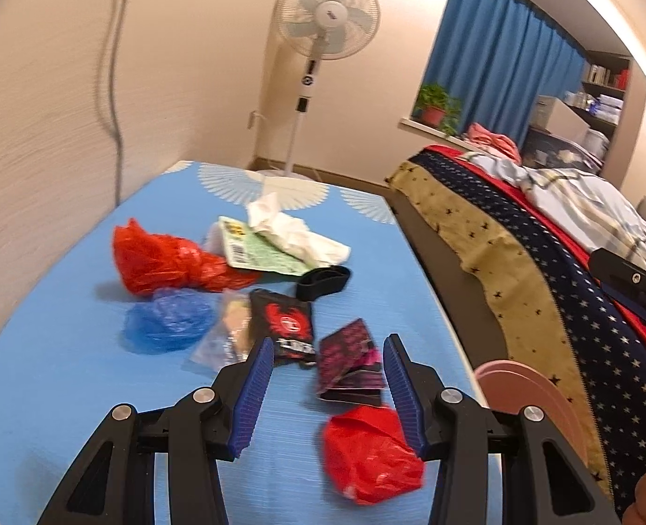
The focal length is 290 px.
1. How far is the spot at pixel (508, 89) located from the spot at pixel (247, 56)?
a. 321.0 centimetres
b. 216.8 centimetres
b
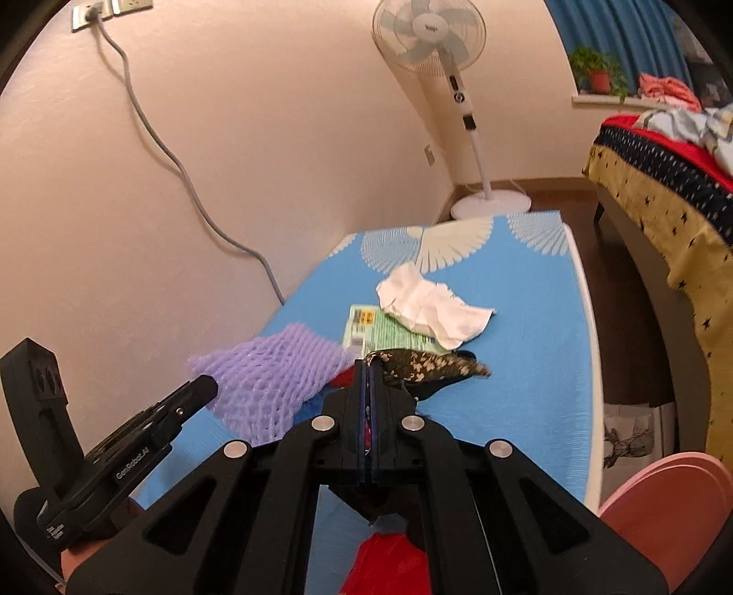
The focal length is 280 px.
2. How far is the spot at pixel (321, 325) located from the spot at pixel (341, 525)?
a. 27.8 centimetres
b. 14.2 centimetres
a
